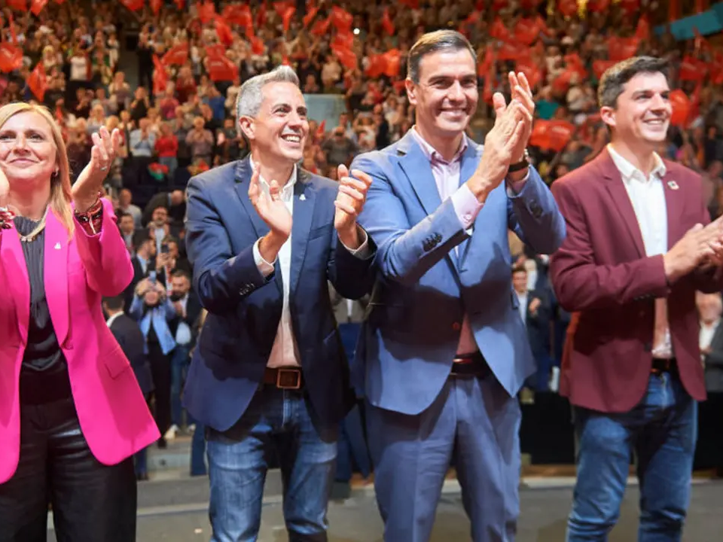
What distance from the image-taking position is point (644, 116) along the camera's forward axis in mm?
2586

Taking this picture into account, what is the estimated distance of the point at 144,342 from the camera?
5187 mm

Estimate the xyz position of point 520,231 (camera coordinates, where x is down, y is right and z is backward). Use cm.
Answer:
(-10, 41, -223)

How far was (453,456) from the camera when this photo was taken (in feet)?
7.54

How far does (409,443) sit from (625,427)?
30.0 inches

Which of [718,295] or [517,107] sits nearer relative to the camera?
[517,107]

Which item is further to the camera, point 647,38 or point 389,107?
point 647,38

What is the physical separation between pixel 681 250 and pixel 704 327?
3.23m

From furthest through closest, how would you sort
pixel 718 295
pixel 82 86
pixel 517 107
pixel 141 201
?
pixel 82 86 > pixel 141 201 > pixel 718 295 > pixel 517 107

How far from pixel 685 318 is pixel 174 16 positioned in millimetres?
10429

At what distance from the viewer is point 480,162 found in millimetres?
2000

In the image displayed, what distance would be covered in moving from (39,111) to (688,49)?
42.9 feet

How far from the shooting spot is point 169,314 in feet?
18.8

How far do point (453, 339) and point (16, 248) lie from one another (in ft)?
3.52

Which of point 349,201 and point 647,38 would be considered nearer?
point 349,201

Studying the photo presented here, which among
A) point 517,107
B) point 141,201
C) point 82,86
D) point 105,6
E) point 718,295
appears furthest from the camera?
point 105,6

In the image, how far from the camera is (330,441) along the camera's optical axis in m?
2.26

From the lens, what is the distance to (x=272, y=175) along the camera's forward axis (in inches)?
91.7

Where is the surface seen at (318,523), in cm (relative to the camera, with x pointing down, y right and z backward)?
(66, -11, -226)

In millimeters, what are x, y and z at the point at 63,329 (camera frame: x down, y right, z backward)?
(136, -692, -1997)

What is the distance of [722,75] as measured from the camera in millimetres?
11406

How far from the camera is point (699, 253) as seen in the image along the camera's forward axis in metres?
2.37

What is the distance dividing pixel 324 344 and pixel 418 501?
464 millimetres
